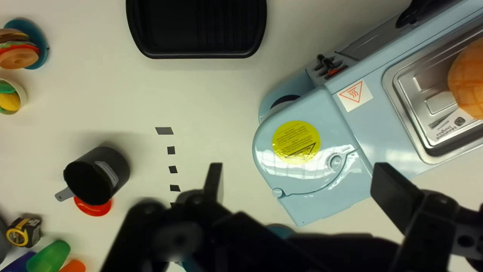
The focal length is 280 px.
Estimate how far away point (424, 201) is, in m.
0.117
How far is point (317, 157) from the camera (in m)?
0.377
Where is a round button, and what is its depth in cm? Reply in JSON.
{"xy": [336, 162], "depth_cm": 37.6}
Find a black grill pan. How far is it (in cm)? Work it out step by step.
Pixel: (196, 50)
Edge pixels: (129, 29), (265, 29)
Span in the image = 265 - 129 = 136 px
Real span: about 25.9 cm
Depth = focal length * real span / span in the image = 280 * 25.9 / 136 = 53.3 cm
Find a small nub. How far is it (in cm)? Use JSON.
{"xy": [277, 192], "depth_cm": 40.7}
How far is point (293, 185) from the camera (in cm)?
39.9
